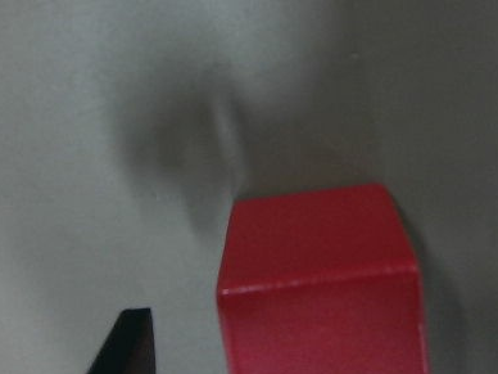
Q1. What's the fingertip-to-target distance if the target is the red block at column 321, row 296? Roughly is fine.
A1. About 2cm straight-line.

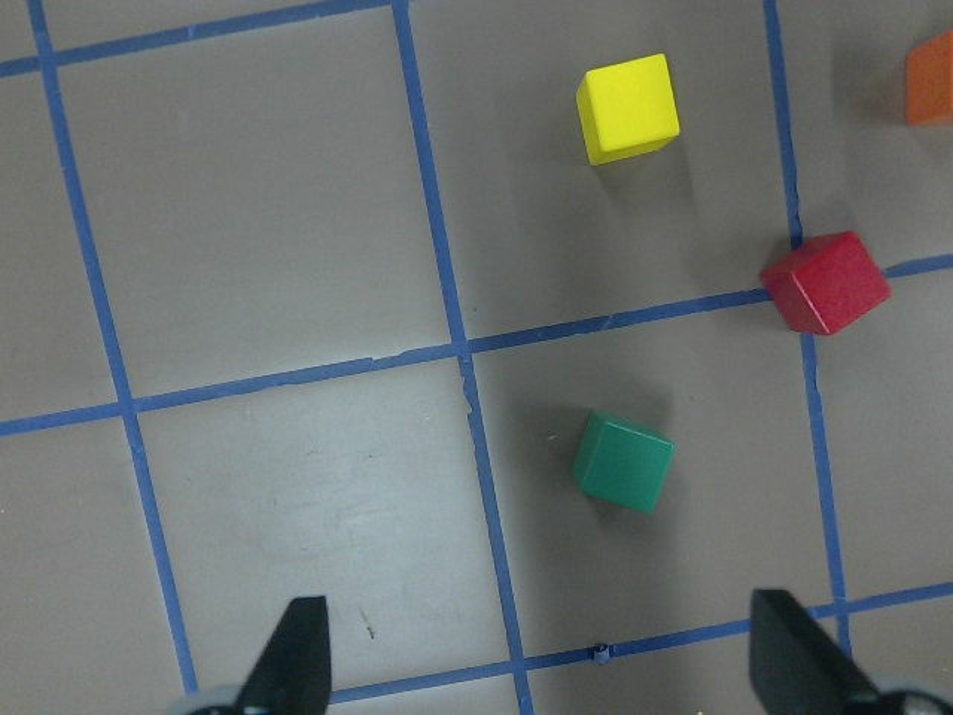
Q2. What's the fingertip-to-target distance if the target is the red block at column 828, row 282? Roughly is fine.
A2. About 35cm straight-line.

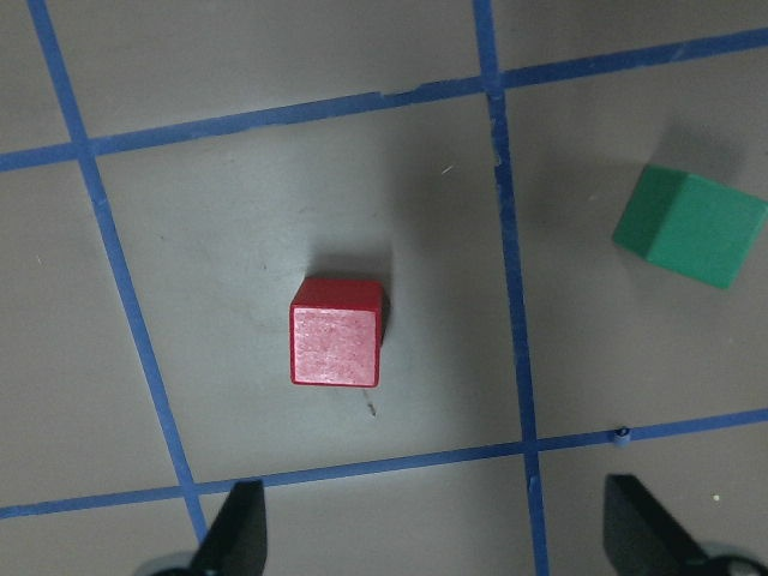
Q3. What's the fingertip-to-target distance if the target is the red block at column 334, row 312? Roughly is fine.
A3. About 15cm straight-line.

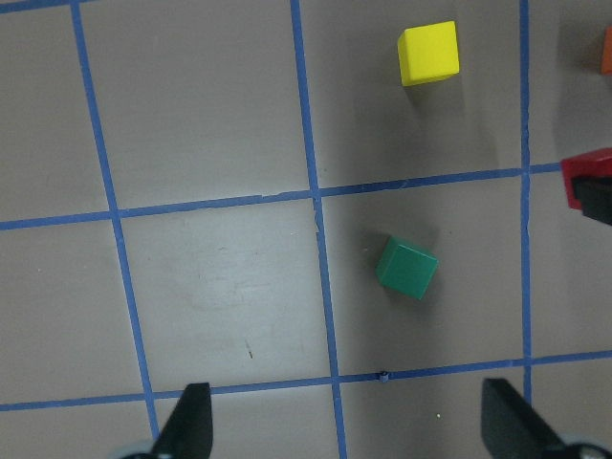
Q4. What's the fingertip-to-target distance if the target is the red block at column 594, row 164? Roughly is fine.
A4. About 32cm straight-line.

